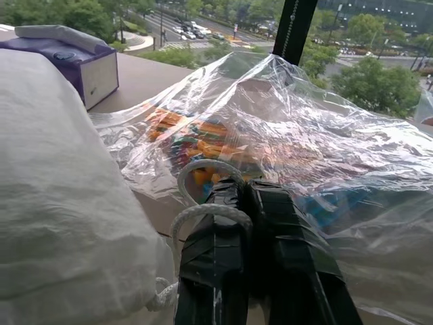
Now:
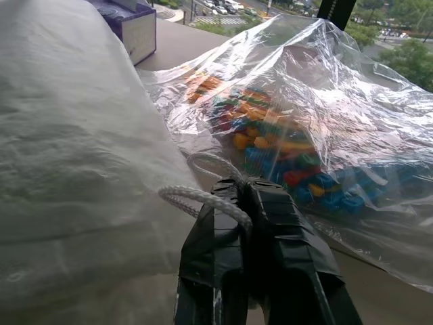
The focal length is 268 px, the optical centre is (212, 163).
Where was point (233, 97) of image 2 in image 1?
[189, 136]
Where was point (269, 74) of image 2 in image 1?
[223, 111]
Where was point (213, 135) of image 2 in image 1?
[172, 174]
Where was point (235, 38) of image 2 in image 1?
[193, 74]
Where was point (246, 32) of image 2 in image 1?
[203, 69]
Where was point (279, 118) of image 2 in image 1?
[233, 155]
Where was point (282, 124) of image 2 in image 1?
[236, 160]
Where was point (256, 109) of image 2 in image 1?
[211, 147]
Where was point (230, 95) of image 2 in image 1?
[186, 134]
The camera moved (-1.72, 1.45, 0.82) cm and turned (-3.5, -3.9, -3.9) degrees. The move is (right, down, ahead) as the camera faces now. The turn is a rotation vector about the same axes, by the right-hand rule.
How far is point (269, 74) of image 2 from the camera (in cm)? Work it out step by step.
Match in image 1: (223, 111)
Lens distortion: small
Corrected for the turn = (223, 111) rotated by (3.5, 3.9, 3.9) degrees = (246, 95)
Parallax in x = 246 − 269 = -23 px
Pixels from centre = 246 − 212 = 34 px
Depth = (focal length × move right − pixels from centre × move ahead) ÷ parallax = (268 × (-1.72) − 34 × 0.82) ÷ (-23) = (-460.96 − 27.88) ÷ (-23) = -488.84 ÷ (-23) = 21.3 cm
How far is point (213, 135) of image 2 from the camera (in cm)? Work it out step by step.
Match in image 1: (172, 174)
Lens distortion: small
Corrected for the turn = (172, 174) rotated by (3.5, 3.9, 3.9) degrees = (190, 156)
Parallax in x = 190 − 213 = -23 px
Pixels from centre = 190 − 212 = -22 px
Depth = (focal length × move right − pixels from centre × move ahead) ÷ parallax = (268 × (-1.72) − (-22) × 0.82) ÷ (-23) = (-460.96 − (-18.04)) ÷ (-23) = -442.92 ÷ (-23) = 19.3 cm
